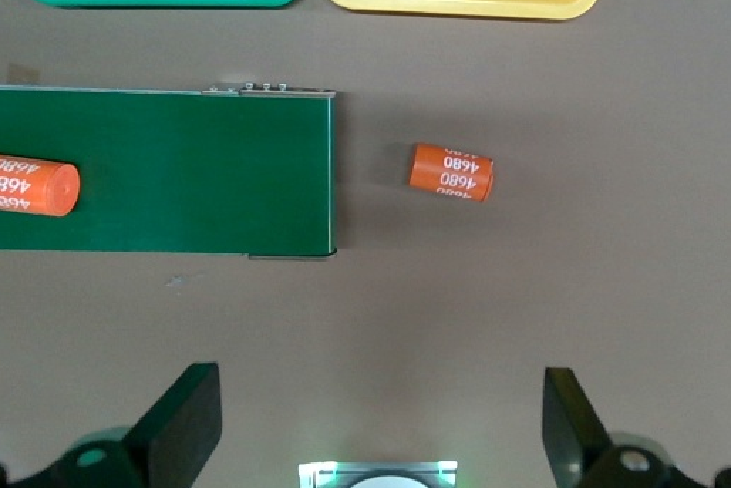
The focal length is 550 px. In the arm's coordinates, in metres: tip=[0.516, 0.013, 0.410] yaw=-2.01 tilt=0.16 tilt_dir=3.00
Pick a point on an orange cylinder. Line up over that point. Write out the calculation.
Orange cylinder: pixel (7, 184)
Where the gripper would land: (388, 131)
Gap right in the picture ≈ -0.319 m
Gap up in the picture ≈ -0.019 m
Picture right, in the arm's axes = (cos(yaw), sin(yaw)) = (cos(-2.01), sin(-2.01)) = (-0.425, -0.905)
Picture up, in the arm's axes = (-sin(yaw), cos(yaw)) = (0.905, -0.425)
Move = gap right × picture right + gap up × picture up = -0.319 × (-0.425, -0.905) + (-0.019) × (0.905, -0.425) = (0.118, 0.297) m
Target = tip + move = (0.516, 0.013) + (0.118, 0.297) = (0.634, 0.310) m
Length of the move = √(0.118² + 0.297²) = 0.320 m
Lined up to begin with (within 0.02 m)? 0.320 ≥ 0.02, so no
